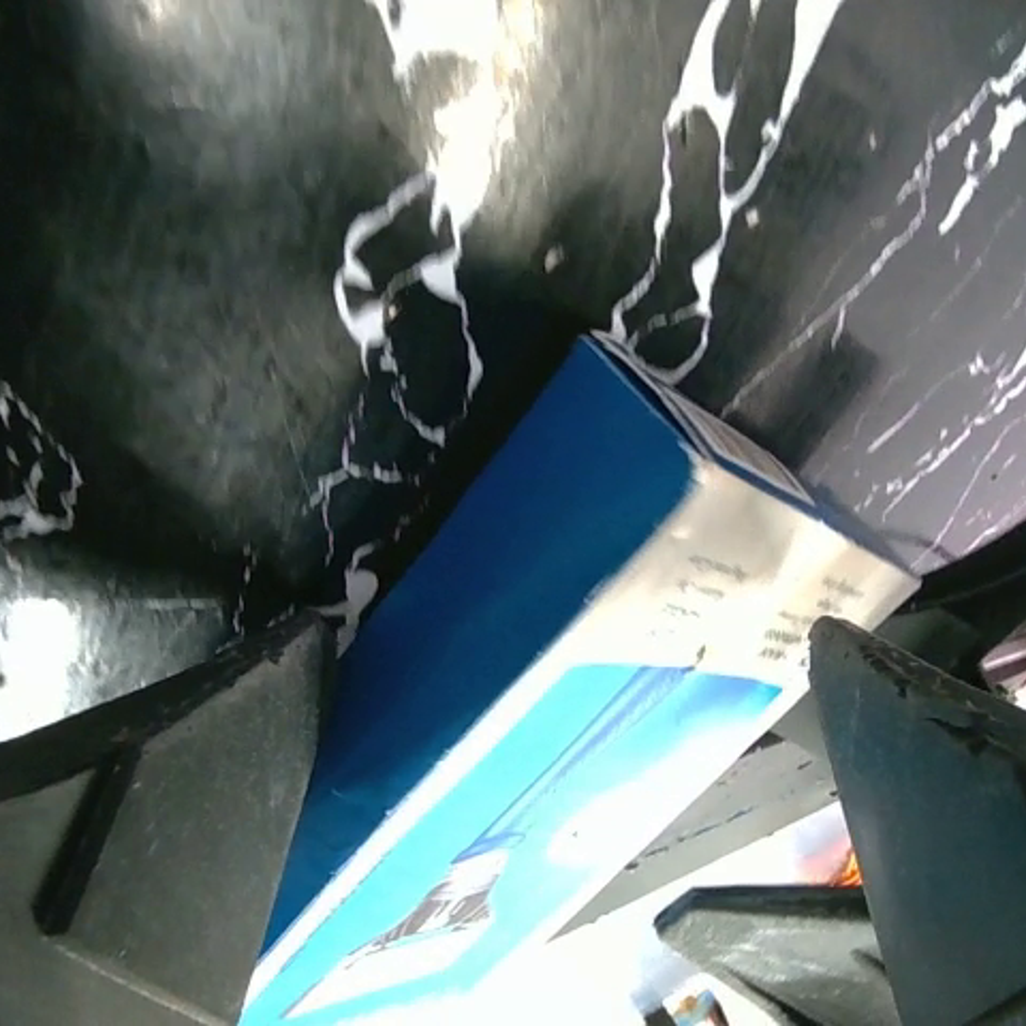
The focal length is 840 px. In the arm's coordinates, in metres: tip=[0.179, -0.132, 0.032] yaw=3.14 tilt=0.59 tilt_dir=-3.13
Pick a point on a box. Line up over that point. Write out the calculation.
Box: at (588, 642)
Spot straight below the gripper: (569, 628)
Gap right in the image: about -0.004 m
Gap up in the image: about 0.014 m
Image right, in the arm's axes = (cos(yaw), sin(yaw)) = (cos(3.14), sin(3.14)) = (-1.000, 0.002)
Image up, in the arm's axes = (-sin(yaw), cos(yaw)) = (-0.002, -1.000)
Move = gap right * image right + gap up * image up = -0.004 * (-1.000, 0.002) + 0.014 * (-0.002, -1.000) = (0.004, -0.014) m
Target = tip + move = (0.179, -0.132) + (0.004, -0.014) = (0.183, -0.146) m
Length of the move = sqrt(0.004^2 + (-0.014)^2) = 0.015 m
Lined up before the move (within 0.02 m)? 0.015 < 0.02, so yes
